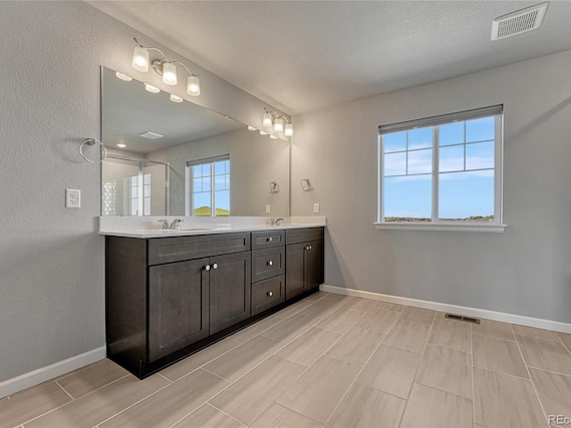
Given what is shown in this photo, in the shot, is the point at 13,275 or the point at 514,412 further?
the point at 13,275

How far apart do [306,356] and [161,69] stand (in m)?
2.47

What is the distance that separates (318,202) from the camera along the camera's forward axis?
3.52 m

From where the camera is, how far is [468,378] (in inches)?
63.1

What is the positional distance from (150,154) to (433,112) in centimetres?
274

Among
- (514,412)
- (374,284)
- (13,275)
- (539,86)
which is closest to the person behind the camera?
(514,412)

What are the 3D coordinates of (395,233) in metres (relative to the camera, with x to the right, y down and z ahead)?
(1.23, 0.21, 2.97)

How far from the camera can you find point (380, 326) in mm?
2379

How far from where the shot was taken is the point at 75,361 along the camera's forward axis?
5.84 feet

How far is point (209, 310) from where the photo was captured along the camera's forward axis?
6.60 feet

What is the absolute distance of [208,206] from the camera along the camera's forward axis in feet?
8.68

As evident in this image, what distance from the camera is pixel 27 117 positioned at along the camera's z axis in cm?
161

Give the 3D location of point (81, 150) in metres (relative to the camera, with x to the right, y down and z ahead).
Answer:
(-1.34, -0.42, 1.82)

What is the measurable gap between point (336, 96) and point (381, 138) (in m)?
0.72

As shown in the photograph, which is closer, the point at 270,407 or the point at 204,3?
the point at 270,407

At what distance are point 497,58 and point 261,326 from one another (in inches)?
124

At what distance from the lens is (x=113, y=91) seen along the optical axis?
1967 millimetres

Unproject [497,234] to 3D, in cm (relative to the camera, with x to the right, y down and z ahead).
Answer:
(197, 19, 246)

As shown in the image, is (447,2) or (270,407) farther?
(447,2)

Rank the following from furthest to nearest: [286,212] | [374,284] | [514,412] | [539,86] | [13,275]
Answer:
1. [286,212]
2. [374,284]
3. [539,86]
4. [13,275]
5. [514,412]

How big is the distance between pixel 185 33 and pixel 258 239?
1741 millimetres

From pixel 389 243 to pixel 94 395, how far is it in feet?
9.07

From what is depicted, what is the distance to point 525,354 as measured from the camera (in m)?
1.87
